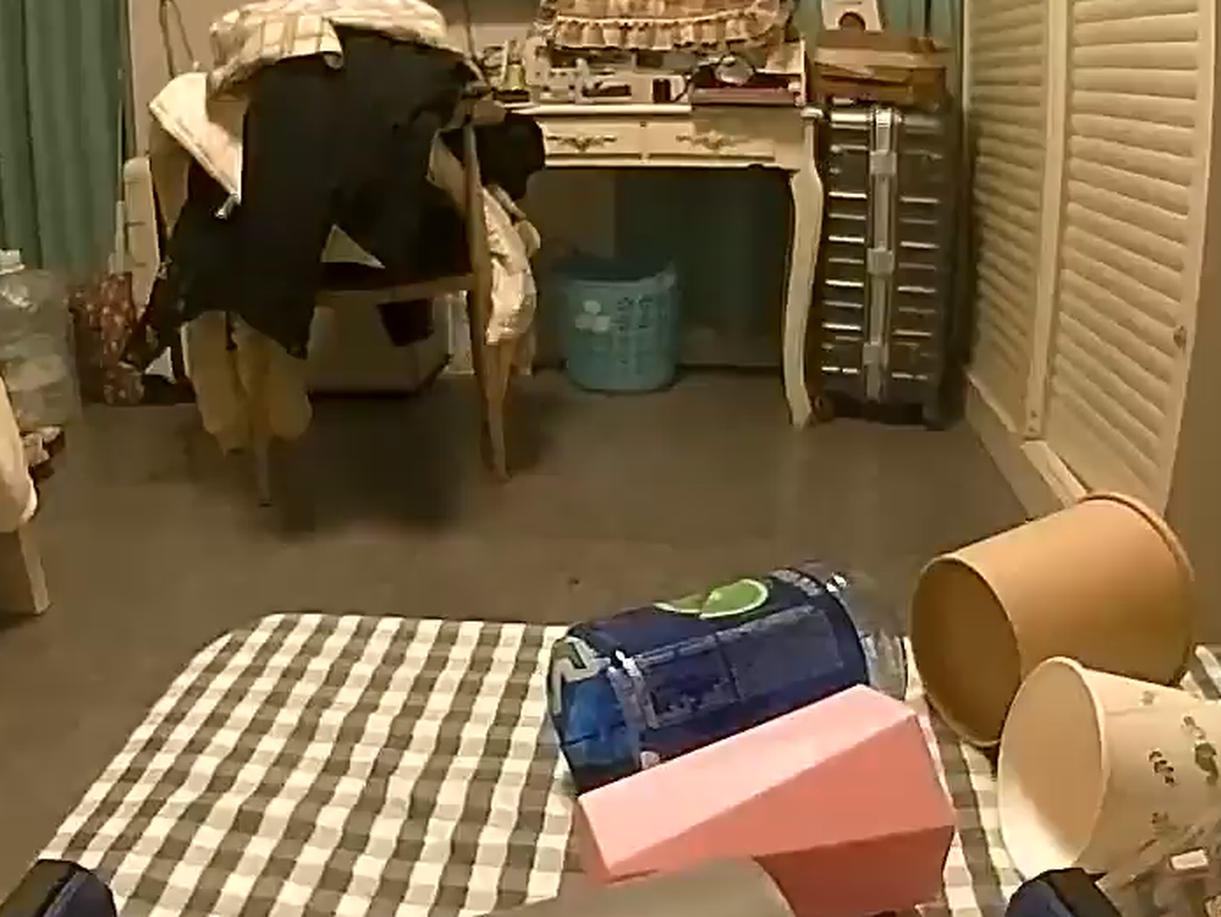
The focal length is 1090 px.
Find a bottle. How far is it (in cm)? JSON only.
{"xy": [650, 683], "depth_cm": 33.4}
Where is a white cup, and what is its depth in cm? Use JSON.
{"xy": [1109, 762], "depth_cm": 28.6}
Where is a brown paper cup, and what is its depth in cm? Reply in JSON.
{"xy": [1089, 579], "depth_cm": 36.6}
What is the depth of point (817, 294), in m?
2.34
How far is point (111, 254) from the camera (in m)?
3.06
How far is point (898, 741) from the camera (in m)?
0.29
